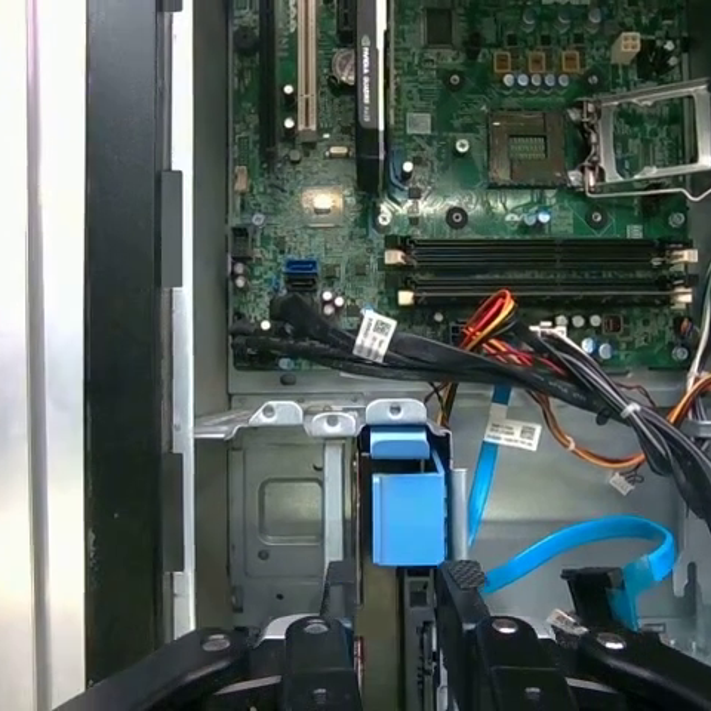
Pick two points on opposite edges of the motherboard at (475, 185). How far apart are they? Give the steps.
True span ≈ 23.2 cm
Edge pixels: (231, 185), (673, 185)
Span in the image = 673 - 231 = 442 px
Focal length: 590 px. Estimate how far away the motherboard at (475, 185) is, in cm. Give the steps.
Distance from the camera = focal length * true span / span in the image = 590 * 23.2 / 442 = 31.0 cm
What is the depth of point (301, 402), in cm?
32.0
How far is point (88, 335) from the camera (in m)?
0.151
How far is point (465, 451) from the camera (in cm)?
32.3
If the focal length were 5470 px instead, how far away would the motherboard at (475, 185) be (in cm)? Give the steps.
Distance from the camera = focal length * true span / span in the image = 5470 * 23.2 / 442 = 287.1 cm
